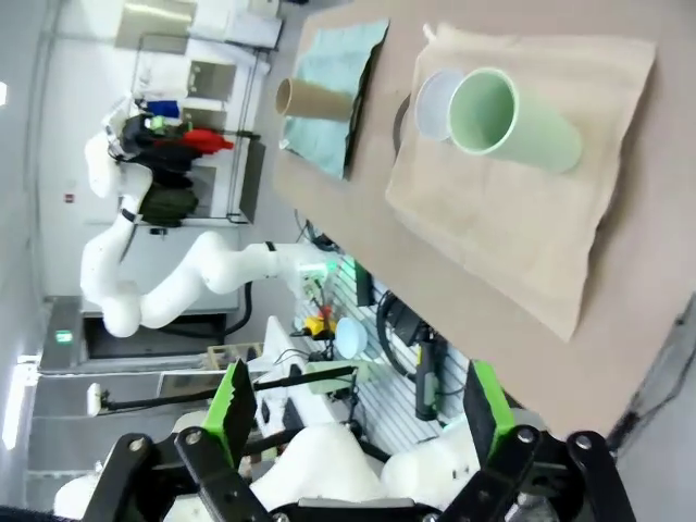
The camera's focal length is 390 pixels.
(1) What depth would a depth sensor at the camera report for point (474,158)? In centimeters, please. Return JSON.
Solution: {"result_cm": 54.3}
(2) What is the distance between the camera and point (165,237)? In centimeters, please. Return JSON.
Solution: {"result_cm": 447.3}
(3) Which of point (481,337) and point (629,255) is at the front, depth-wise? Return JSON.
Solution: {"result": "point (629,255)"}
(4) quick check: point (464,456) or point (632,371) closer to cam? Return JSON.
Solution: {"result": "point (632,371)"}
(5) What distance separates point (481,337) from point (464,456)? In centimeters, please. Return JSON.
Solution: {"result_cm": 19.8}
(6) How far is point (655,251) from where the picture was taken? In centimeters, please. Return JSON.
Solution: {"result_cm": 33.1}
